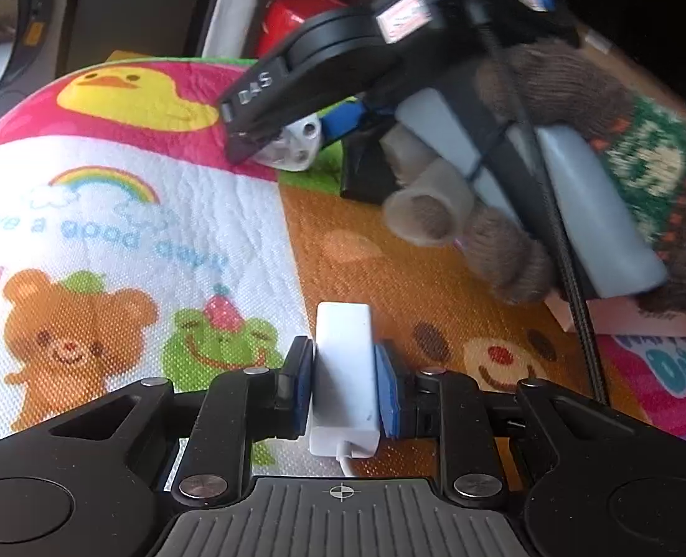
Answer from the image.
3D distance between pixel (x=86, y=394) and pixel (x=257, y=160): 189 mm
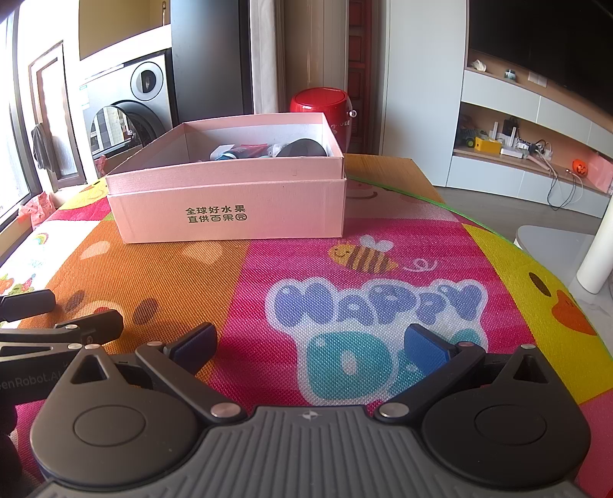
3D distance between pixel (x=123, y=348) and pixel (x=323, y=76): 1444 mm
